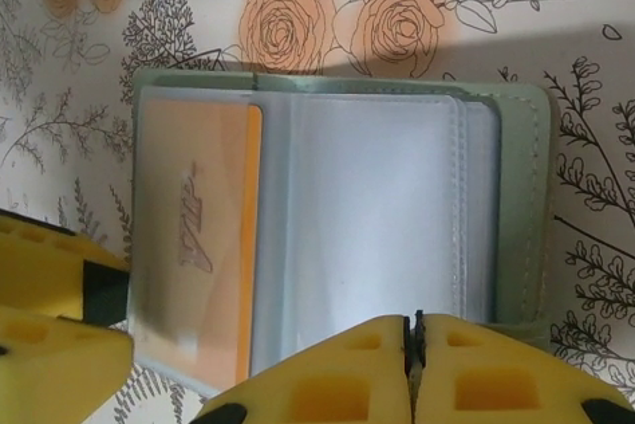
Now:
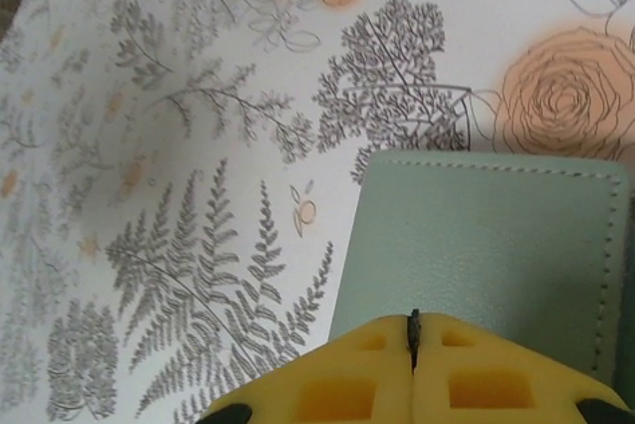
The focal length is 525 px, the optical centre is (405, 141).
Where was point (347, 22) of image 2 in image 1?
[123, 24]
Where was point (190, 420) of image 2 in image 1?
[128, 395]
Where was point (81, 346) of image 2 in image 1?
hidden
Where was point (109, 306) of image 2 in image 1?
hidden
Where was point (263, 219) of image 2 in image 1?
[121, 216]
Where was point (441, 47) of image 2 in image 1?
[192, 21]
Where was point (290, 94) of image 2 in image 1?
[103, 103]
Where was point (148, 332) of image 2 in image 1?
hidden
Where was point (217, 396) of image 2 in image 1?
[139, 367]
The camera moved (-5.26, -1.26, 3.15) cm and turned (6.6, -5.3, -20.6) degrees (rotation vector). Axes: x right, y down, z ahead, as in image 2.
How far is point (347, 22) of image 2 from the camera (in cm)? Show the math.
Match in image 1: (123, 24)
Lens distortion: small
With the camera's turn undone = (123, 24) rotated by (-6.6, 5.3, 20.6) degrees = (233, 12)
Disparity in x = 233 - 347 = -114 px
Pixels from centre = 233 - 405 = -172 px
Depth = (focal length * move right - pixels from centre * move ahead) / disparity = (525 * (-5.26) - (-172) * 3.15) / (-114) = (-2761.5 - (-541.8)) / (-114) = -2219.7 / (-114) = 19.5 cm
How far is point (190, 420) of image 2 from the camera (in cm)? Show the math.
Match in image 1: (128, 395)
Lens distortion: small
With the camera's turn undone = (128, 395) rotated by (-6.6, 5.3, 20.6) degrees = (93, 349)
Disparity in x = 93 - 190 = -97 px
Pixels from centre = 93 - 405 = -312 px
Depth = (focal length * move right - pixels from centre * move ahead) / disparity = (525 * (-5.26) - (-312) * 3.15) / (-97) = (-2761.5 - (-982.8)) / (-97) = -1778.7 / (-97) = 18.3 cm
